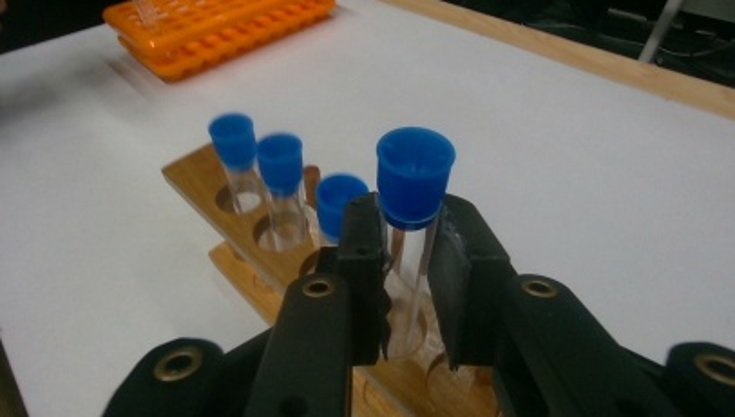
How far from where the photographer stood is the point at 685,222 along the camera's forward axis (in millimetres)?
264

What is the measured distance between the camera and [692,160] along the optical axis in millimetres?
304

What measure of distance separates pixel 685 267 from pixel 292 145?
0.25 metres

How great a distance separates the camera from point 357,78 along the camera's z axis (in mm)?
403

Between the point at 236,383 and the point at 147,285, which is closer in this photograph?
the point at 236,383

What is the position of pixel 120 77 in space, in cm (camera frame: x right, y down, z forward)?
(-27.0, -14.3, 42.5)

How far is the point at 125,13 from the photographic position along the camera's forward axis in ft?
1.37

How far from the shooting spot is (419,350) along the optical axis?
0.10 m

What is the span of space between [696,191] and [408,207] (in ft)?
1.01

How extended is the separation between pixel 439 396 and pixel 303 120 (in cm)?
29.2

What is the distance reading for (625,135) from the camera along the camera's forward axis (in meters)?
0.33

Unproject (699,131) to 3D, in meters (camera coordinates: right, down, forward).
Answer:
(0.277, -0.064, 0.326)

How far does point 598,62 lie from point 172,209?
18.28 inches

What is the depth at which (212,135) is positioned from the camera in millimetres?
142

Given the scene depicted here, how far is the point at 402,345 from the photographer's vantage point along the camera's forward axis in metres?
0.10

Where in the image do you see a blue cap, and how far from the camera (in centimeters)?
[415,184], 7.2 centimeters

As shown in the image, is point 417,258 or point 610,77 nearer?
point 417,258
